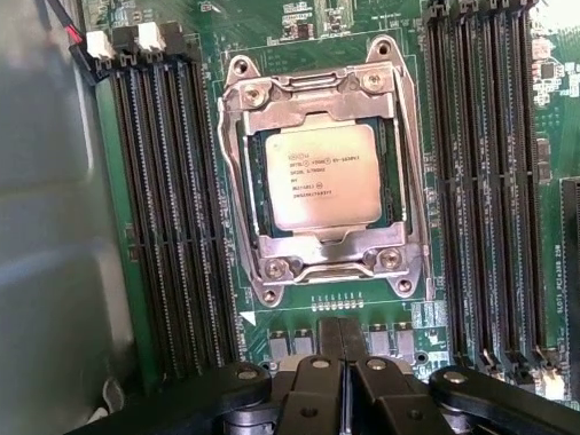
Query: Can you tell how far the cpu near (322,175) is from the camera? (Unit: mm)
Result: 175 millimeters.
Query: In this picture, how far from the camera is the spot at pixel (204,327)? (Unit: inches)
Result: 7.7 inches.
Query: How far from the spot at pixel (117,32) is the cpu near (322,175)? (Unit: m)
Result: 0.093 meters.
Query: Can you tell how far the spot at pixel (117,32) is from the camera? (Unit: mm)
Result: 166 millimeters.
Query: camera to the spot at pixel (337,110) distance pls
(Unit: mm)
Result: 172 millimeters.
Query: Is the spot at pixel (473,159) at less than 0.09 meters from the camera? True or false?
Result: False.
